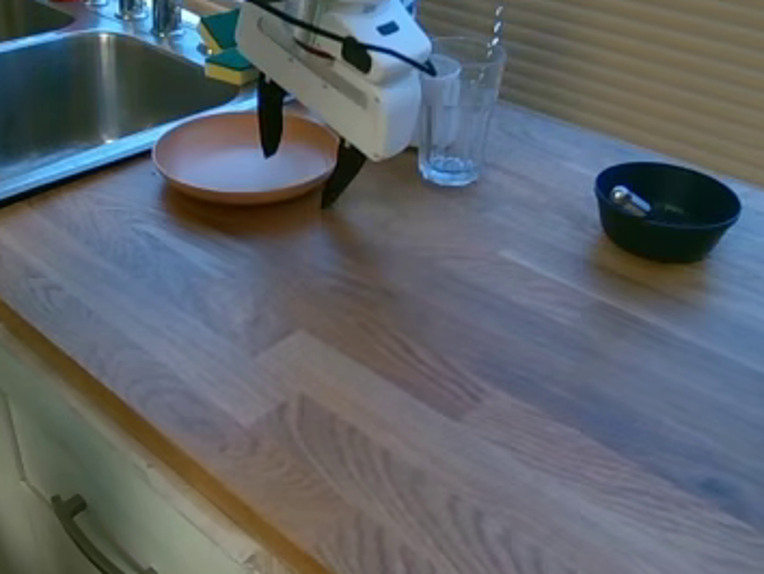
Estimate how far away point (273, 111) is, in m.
0.80
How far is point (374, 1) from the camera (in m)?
0.66
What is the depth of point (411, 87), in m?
0.68
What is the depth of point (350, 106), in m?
0.71
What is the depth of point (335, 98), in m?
0.72
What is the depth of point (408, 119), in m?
0.69
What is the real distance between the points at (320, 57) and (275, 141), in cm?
15.0
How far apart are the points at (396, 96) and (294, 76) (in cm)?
11.6
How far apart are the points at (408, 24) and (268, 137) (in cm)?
20.2
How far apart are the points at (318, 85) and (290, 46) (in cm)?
4.5
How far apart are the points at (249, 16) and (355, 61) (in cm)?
14.7
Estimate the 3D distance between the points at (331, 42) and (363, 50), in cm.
3.1
